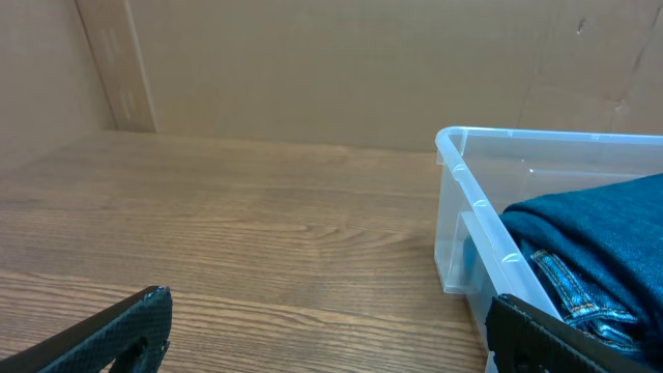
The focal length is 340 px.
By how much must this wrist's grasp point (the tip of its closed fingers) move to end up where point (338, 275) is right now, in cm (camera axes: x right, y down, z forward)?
(0.6, 5.5, 24.4)

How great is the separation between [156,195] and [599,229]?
1.589 ft

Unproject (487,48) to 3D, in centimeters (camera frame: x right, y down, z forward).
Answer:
(24.2, -21.8, 52.2)

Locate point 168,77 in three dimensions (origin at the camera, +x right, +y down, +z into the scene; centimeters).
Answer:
(-29.4, -19.7, 59.7)

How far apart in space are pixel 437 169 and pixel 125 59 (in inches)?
22.57

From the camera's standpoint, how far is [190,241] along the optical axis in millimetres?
380

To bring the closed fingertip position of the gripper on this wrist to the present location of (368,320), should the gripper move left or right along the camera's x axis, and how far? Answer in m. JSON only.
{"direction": "right", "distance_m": 0.032}

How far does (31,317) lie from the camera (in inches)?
11.37

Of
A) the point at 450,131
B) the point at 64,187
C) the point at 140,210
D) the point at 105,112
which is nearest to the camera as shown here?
the point at 450,131

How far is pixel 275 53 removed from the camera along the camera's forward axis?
1.833 ft

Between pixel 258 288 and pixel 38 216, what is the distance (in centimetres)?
31.8

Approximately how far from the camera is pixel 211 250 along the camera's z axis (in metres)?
0.369

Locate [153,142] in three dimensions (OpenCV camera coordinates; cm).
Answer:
(-33.3, -8.3, 62.2)

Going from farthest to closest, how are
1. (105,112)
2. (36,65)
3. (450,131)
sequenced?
(105,112) → (36,65) → (450,131)

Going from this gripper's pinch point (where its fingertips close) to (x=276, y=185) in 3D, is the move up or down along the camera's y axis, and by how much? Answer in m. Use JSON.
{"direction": "up", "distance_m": 0.036}

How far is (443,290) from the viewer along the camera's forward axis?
32.4 centimetres

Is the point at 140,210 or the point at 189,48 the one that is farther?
the point at 189,48

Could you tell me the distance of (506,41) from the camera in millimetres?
515

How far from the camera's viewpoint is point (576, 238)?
8.26 inches

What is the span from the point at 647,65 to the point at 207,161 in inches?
27.85

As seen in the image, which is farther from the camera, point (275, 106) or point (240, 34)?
point (275, 106)

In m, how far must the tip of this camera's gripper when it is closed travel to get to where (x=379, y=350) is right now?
0.202

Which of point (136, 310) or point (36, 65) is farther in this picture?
point (36, 65)

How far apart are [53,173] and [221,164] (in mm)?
251

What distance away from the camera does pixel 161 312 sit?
9.0cm

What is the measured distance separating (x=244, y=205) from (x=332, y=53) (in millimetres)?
288

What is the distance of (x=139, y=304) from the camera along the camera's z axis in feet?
0.263
